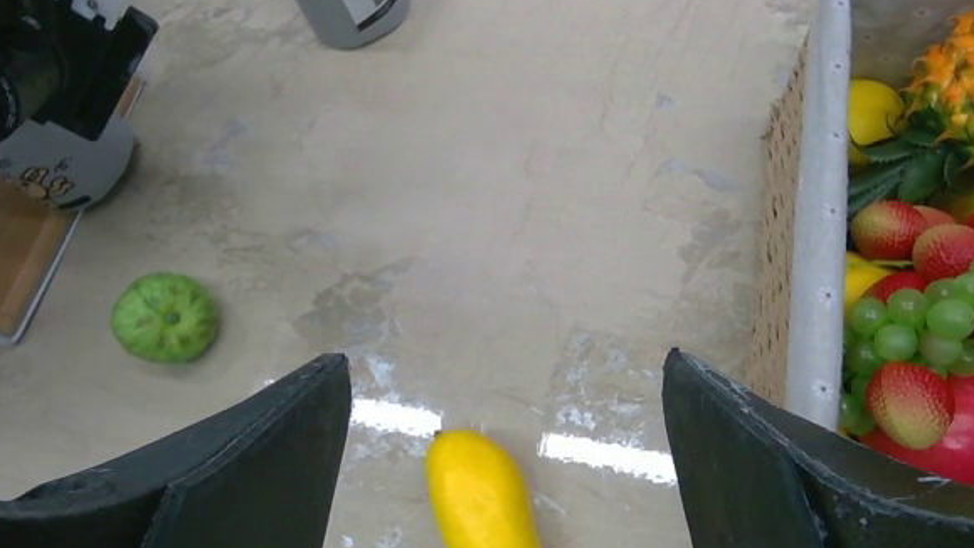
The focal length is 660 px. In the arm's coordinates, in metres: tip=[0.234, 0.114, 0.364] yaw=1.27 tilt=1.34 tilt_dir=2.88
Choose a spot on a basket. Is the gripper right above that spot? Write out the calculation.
Basket: at (890, 2)
Spot straight below the gripper: (585, 532)
Gap right in the picture ≈ 0.219 m
Gap up in the picture ≈ 0.299 m
Picture right, in the arm's axes = (cos(yaw), sin(yaw)) = (cos(1.27), sin(1.27)) = (0.296, 0.955)
Picture up, in the arm's axes = (-sin(yaw), cos(yaw)) = (-0.955, 0.296)
Move = gap right · picture right + gap up · picture up = 0.219 · (0.296, 0.955) + 0.299 · (-0.955, 0.296) = (-0.221, 0.298) m
New position = tip + move = (0.234, 0.114) + (-0.221, 0.298) = (0.013, 0.412) m
Distance to move = √((-0.221)² + 0.298²) = 0.371 m
Lined up (within 0.02 m)? 0.371 ≥ 0.02, so no
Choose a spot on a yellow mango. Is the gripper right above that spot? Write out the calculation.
Yellow mango: at (480, 493)
Spot straight below the gripper: (585, 532)
Gap right in the picture ≈ -0.063 m
Gap up in the picture ≈ 0.019 m
Picture right, in the arm's axes = (cos(yaw), sin(yaw)) = (cos(1.27), sin(1.27)) = (0.296, 0.955)
Picture up, in the arm's axes = (-sin(yaw), cos(yaw)) = (-0.955, 0.296)
Move = gap right · picture right + gap up · picture up = -0.063 · (0.296, 0.955) + 0.019 · (-0.955, 0.296) = (-0.037, -0.055) m
New position = tip + move = (0.234, 0.114) + (-0.037, -0.055) = (0.197, 0.059) m
Distance to move = √((-0.037)² + (-0.055)²) = 0.066 m
Lined up (within 0.02 m)? 0.066 ≥ 0.02, so no
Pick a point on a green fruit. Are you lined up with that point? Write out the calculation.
Green fruit: at (165, 318)
Spot straight below the gripper: (585, 532)
Gap right in the picture ≈ -0.311 m
Gap up in the picture ≈ 0.153 m
Picture right, in the arm's axes = (cos(yaw), sin(yaw)) = (cos(1.27), sin(1.27)) = (0.296, 0.955)
Picture up, in the arm's axes = (-sin(yaw), cos(yaw)) = (-0.955, 0.296)
Move = gap right · picture right + gap up · picture up = -0.311 · (0.296, 0.955) + 0.153 · (-0.955, 0.296) = (-0.238, -0.252) m
New position = tip + move = (0.234, 0.114) + (-0.238, -0.252) = (-0.004, -0.138) m
Distance to move = √((-0.238)² + (-0.252)²) = 0.347 m
Lined up (within 0.02 m)? 0.347 ≥ 0.02, so no
